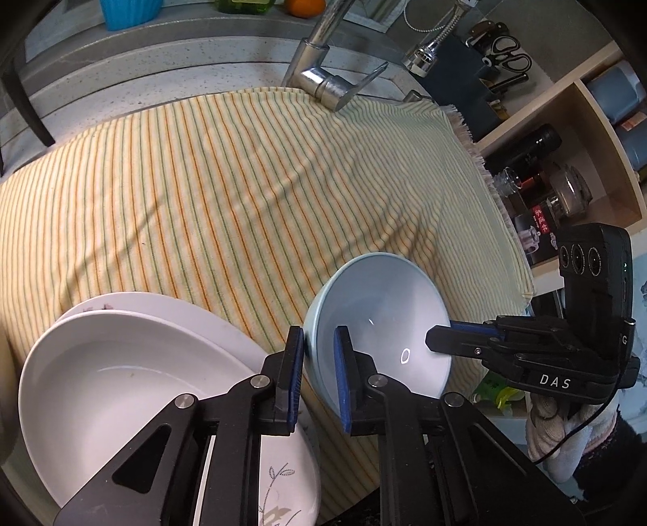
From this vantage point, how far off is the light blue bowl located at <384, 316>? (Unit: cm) 15.9
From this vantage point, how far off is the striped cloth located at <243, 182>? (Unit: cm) 17.8
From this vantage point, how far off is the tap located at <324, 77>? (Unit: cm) 21.5
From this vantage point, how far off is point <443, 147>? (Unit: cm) 32.5
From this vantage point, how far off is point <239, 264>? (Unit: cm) 16.0
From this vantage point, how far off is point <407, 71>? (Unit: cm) 41.1
